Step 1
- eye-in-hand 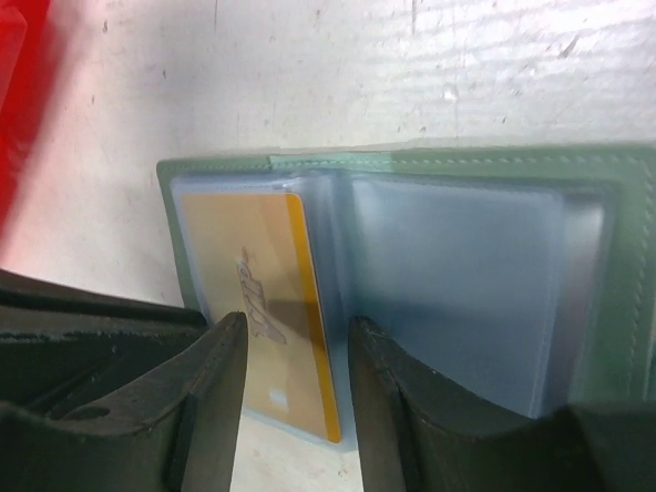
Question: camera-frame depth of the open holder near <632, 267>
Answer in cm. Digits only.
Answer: 10.0

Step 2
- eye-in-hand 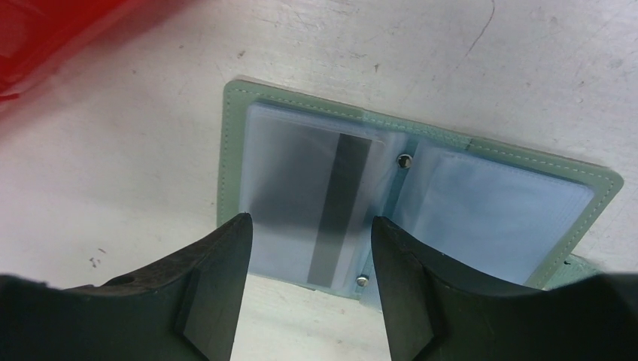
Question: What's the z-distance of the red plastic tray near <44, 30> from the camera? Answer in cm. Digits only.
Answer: 10.4

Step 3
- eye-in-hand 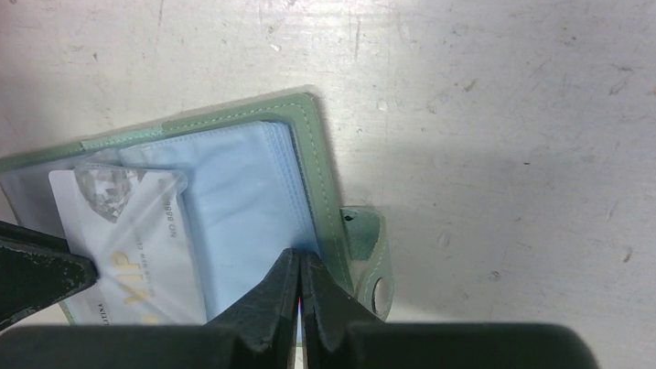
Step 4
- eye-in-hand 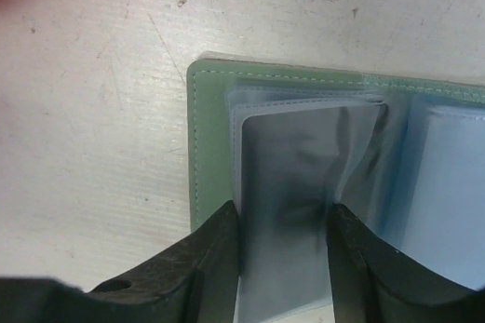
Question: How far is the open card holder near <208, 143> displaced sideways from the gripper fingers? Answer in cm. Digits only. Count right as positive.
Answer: -2.8

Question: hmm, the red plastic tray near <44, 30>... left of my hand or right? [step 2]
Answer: left

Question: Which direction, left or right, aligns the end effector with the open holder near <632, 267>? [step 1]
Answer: right

